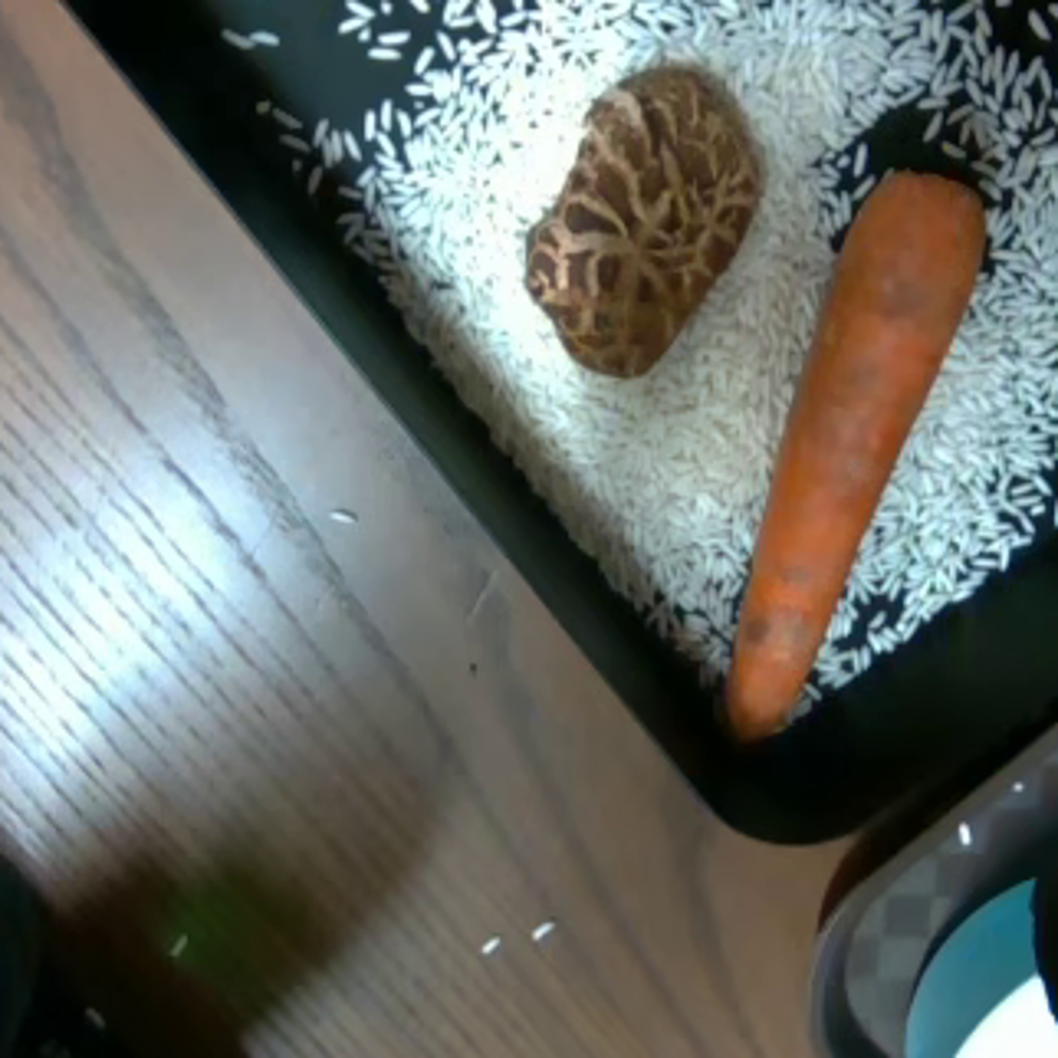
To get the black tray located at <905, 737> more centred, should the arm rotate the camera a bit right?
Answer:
yes
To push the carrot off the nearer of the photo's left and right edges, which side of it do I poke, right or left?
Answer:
left
